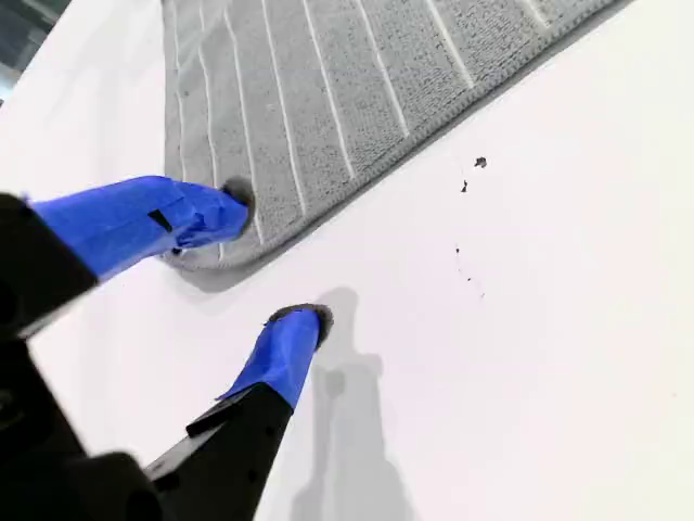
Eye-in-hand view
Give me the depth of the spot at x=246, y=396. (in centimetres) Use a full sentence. The spot at x=246, y=396 has a depth from the camera of 9.5 centimetres.
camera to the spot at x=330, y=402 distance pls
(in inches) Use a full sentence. The distance between the lens and the spot at x=330, y=402 is 6.2 inches.
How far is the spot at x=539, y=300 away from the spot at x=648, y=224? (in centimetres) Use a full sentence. The segment joining the spot at x=539, y=300 and the spot at x=648, y=224 has a length of 3.0 centimetres.
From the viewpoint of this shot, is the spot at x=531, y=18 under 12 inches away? Yes
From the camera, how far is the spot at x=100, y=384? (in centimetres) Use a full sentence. From the viewpoint of this photo, the spot at x=100, y=384 is 25.3 centimetres away.
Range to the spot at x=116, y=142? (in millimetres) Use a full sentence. Looking through the camera, the spot at x=116, y=142 is about 367 millimetres away.
